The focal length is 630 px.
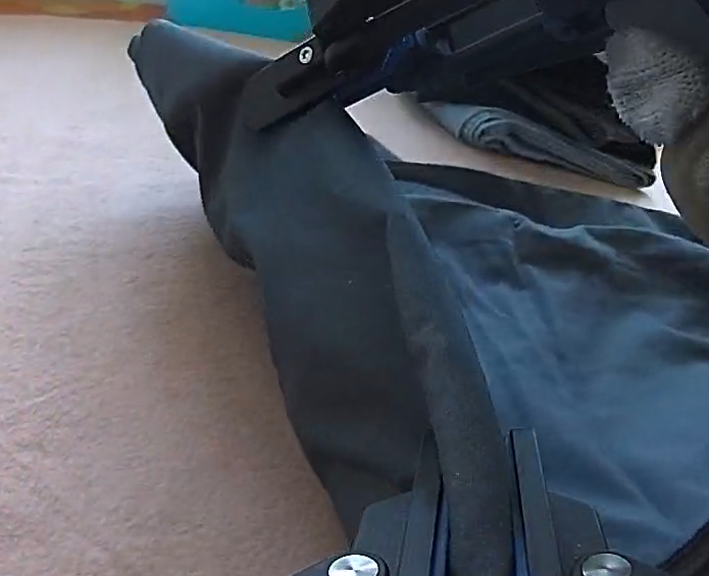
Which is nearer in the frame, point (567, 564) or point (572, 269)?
point (567, 564)

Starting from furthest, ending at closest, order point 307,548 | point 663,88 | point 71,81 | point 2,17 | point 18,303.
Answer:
point 2,17 > point 71,81 > point 18,303 > point 307,548 > point 663,88

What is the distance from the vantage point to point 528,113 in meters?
0.482

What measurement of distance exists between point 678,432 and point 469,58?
18.0cm

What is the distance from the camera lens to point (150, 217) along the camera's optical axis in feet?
0.955

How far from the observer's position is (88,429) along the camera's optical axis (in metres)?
0.192

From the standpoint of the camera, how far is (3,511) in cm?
15.8

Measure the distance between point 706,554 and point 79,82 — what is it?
17.21 inches

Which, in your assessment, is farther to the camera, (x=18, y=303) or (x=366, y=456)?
(x=18, y=303)

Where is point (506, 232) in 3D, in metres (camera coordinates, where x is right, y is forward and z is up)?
(0.076, 0.311, 0.028)

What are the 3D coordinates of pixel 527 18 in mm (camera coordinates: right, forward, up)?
(47, 162, 77)

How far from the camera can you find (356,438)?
0.162m

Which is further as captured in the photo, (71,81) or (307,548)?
(71,81)

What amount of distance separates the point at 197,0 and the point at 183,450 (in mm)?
447

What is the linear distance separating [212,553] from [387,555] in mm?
106

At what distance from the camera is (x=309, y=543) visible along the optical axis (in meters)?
0.182

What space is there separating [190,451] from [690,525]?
175 millimetres

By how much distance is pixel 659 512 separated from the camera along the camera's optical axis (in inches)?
7.72

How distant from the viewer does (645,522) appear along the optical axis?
0.191 m

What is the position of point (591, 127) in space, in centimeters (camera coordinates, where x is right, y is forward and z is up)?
(19.5, 48.9, 13.6)

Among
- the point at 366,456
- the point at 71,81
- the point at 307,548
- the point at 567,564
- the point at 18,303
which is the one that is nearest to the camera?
the point at 567,564

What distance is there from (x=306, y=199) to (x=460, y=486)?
0.328ft

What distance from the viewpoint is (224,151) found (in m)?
0.206
